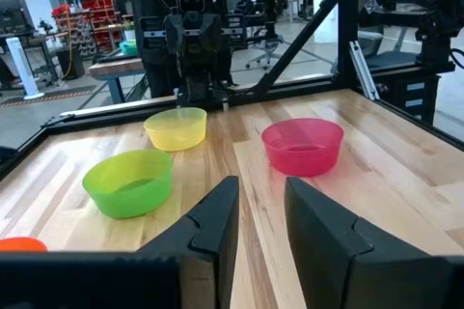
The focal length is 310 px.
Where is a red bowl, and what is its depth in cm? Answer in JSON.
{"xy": [301, 140], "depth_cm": 51.8}
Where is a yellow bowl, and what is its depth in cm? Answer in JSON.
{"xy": [185, 133], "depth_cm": 55.6}
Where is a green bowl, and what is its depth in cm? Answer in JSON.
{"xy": [117, 183], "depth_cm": 46.0}
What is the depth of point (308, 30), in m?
0.70
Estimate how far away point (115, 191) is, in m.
0.45
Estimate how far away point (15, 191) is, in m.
0.49
